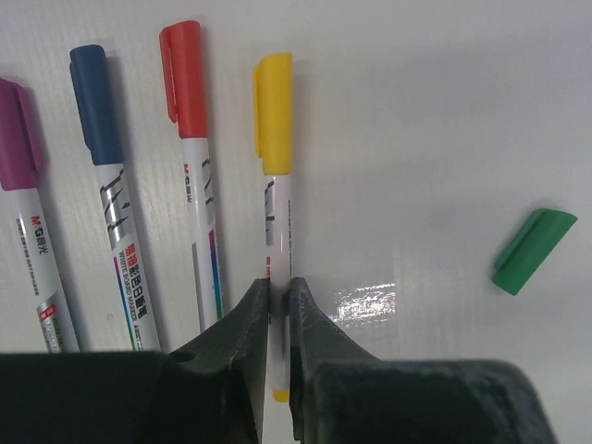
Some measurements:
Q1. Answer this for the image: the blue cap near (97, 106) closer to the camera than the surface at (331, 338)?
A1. No.

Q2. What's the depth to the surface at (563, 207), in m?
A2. The camera is 0.157m from the surface at (563, 207).

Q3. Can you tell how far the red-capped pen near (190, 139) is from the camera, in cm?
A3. Close to 13.5cm.

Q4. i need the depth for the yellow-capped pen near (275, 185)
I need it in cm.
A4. That's 13.4cm.

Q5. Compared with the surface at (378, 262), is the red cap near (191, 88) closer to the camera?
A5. Yes.

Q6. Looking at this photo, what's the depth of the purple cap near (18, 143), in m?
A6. The depth is 0.131m.

